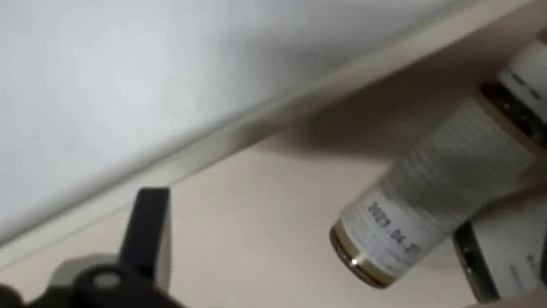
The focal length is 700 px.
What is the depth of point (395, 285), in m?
0.219
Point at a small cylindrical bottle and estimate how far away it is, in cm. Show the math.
Pixel: (447, 187)
Edge pixels: (440, 122), (505, 194)
Size in the image = sqrt((505 - 440)^2 + (194 - 122)^2) = 97 px
True size ≈ 2.6 cm
Depth = focal length * true size / size in the image = 700 * 2.6 / 97 = 18.8 cm
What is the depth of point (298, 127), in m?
0.210
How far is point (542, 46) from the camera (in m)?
0.179
